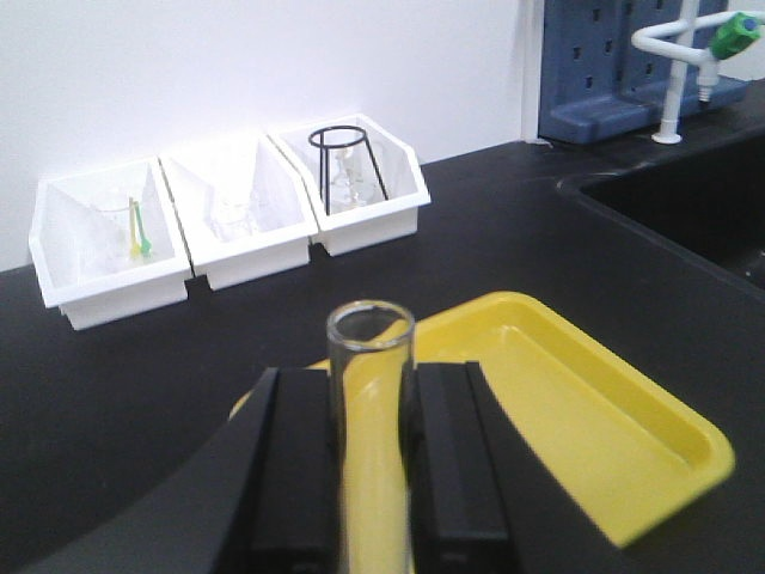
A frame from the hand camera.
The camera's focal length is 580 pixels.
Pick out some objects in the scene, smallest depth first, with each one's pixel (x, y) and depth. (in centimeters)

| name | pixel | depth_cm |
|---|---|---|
| yellow tray | [630, 453] | 47.0 |
| white plastic bin | [378, 221] | 76.1 |
| white plastic bin | [106, 245] | 79.4 |
| black metal ring stand | [317, 139] | 82.0 |
| white plastic bin | [245, 214] | 86.5 |
| white lab faucet | [673, 40] | 91.7 |
| black sink | [711, 203] | 101.2 |
| blue pegboard | [595, 85] | 104.0 |

